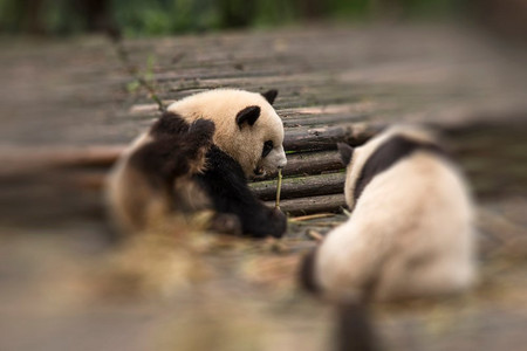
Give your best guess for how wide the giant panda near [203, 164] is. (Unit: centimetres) 56
